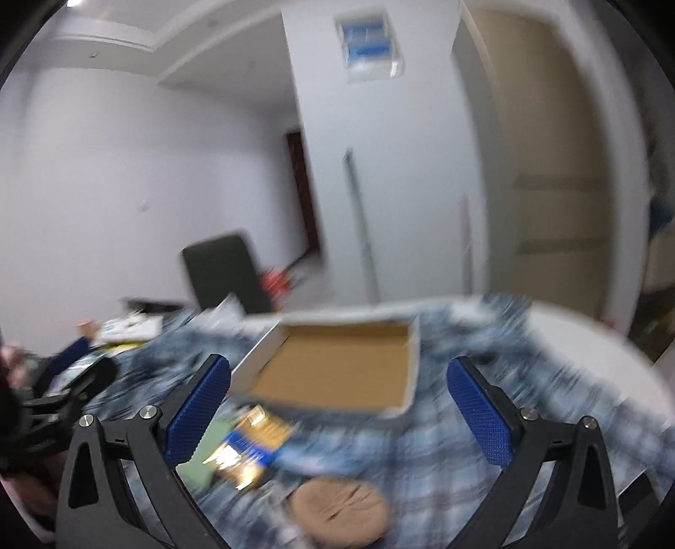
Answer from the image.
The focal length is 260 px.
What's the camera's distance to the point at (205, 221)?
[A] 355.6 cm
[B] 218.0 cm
[B]
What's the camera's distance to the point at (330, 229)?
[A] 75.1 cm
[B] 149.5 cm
[B]
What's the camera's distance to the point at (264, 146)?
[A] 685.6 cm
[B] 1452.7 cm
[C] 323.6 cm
[C]
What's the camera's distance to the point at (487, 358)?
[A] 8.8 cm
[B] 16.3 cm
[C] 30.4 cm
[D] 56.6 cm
[C]
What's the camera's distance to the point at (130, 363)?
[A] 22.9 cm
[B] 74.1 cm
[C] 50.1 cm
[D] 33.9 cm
[D]
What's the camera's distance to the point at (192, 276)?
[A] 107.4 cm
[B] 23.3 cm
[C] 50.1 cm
[A]
